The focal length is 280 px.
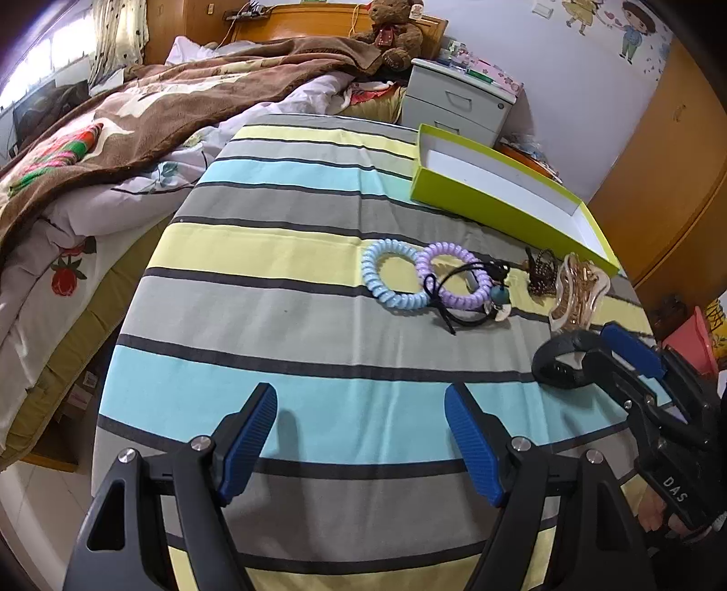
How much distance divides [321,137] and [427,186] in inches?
6.19

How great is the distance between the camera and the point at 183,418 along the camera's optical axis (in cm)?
11.3

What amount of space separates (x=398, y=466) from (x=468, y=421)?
0.180 feet

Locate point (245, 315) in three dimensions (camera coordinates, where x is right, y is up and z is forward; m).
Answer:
(-0.065, -0.001, 0.150)

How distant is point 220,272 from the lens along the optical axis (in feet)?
0.532

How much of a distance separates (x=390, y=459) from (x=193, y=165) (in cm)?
48.6

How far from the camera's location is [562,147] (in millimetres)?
949

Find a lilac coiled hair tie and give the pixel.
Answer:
[454, 277]

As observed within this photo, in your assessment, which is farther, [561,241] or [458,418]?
[561,241]

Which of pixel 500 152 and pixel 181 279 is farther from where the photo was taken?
pixel 500 152

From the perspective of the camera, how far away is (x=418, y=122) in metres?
0.894

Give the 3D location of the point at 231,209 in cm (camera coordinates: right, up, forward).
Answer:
(-10.1, 8.1, 19.3)

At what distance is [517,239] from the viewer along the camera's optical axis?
247 mm

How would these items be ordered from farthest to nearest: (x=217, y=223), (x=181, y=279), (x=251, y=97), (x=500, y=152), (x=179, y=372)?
(x=500, y=152)
(x=251, y=97)
(x=217, y=223)
(x=181, y=279)
(x=179, y=372)

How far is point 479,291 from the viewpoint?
0.563ft

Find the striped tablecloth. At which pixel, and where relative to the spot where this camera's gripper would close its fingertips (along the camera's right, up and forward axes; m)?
(291, 291), offset (-0.041, 0.048, 0.034)

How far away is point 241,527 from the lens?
91 mm

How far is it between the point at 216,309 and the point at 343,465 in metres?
0.111

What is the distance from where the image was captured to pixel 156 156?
0.314 metres
